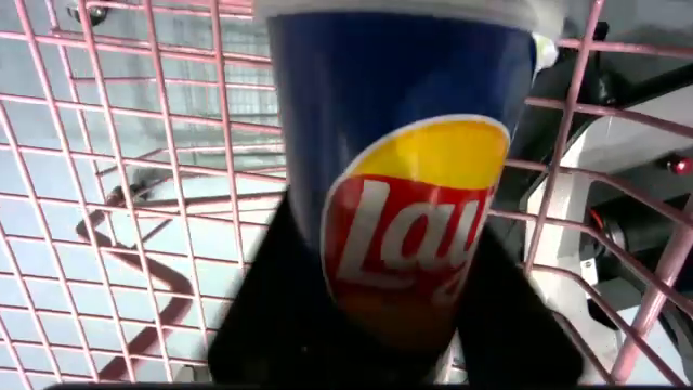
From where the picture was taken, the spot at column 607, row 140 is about 46.8 cm away.
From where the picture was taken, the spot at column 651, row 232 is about 50.8 cm away.
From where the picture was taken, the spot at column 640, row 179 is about 49.9 cm away.
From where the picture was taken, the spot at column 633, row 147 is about 47.3 cm away.
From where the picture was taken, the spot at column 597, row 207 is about 52.5 cm away.
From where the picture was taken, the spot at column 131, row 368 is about 31.6 cm away.
